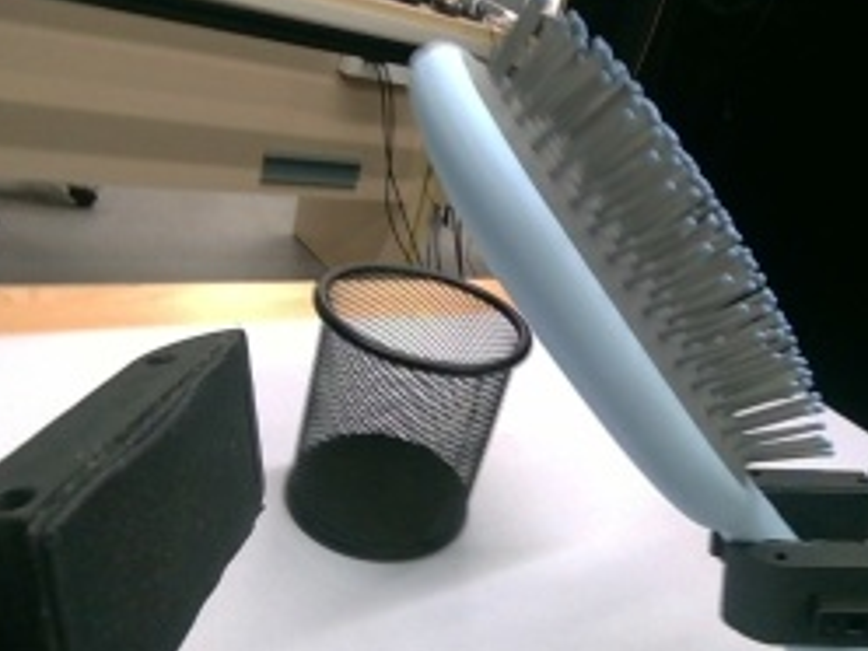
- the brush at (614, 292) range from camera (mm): 147
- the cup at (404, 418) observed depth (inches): 11
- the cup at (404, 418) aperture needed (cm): 7
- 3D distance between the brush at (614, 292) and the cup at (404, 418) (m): 0.16
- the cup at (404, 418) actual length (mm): 124
